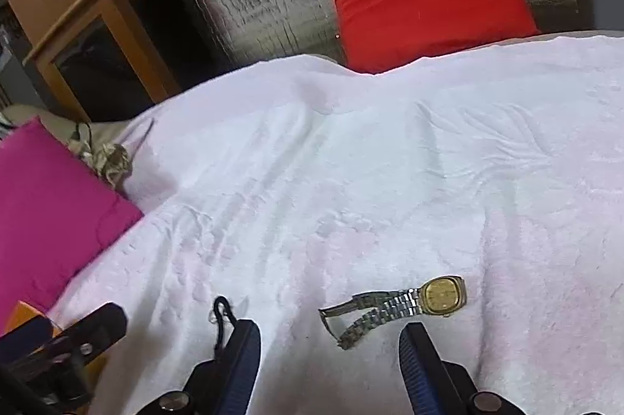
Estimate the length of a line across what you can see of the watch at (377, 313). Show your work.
Real size ≈ 9.6 cm
Edge pixels: (326, 330), (464, 285)
Size in pixels = √((464 − 326)² + (330 − 285)²) = 145 px
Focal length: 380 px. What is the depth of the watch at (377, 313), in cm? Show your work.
Distance = focal length × real size / size in pixels = 380 × 9.6 / 145 = 25.2 cm
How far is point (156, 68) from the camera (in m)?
0.823
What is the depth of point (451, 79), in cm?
46.7
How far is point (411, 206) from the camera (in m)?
0.303
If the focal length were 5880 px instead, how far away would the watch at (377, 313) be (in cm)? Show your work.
Distance = focal length × real size / size in pixels = 5880 × 9.6 / 145 = 389.3 cm
